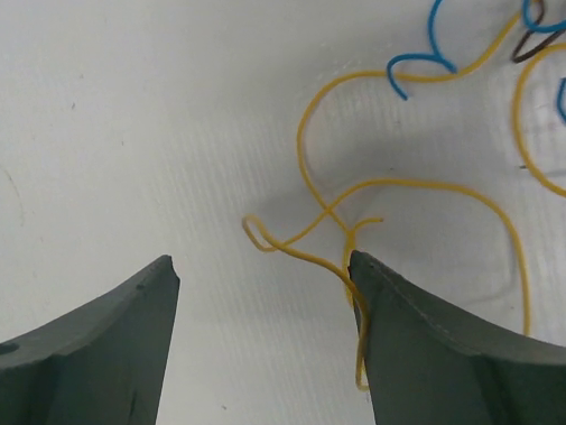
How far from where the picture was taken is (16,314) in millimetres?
279

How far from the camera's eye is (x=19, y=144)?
246mm

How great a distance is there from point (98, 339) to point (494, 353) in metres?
0.07

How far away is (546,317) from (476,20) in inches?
4.44

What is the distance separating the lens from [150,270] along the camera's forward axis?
0.13 metres

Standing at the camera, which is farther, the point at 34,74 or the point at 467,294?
the point at 34,74

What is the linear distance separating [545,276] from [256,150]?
125 mm

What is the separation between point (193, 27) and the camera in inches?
7.61

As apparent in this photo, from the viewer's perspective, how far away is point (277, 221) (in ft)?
0.65

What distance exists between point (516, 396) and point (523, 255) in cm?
13.0

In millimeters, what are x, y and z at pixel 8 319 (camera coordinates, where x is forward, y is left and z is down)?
(283, 183, 71)

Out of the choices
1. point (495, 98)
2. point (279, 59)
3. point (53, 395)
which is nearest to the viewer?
point (53, 395)

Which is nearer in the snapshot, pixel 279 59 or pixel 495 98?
pixel 495 98

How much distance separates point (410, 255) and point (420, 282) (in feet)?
0.04

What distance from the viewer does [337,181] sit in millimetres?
185

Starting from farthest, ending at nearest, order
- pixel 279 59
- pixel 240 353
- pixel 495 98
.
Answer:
1. pixel 240 353
2. pixel 279 59
3. pixel 495 98

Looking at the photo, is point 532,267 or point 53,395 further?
point 532,267

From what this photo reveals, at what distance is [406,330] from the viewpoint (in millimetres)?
93

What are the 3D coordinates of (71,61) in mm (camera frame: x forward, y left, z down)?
(221, 110, -78)

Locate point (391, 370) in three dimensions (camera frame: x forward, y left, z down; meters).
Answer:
(0.104, -0.026, 0.037)

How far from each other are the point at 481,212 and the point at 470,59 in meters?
0.06

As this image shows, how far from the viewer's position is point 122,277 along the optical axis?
0.785 feet

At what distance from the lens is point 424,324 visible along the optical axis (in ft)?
0.28
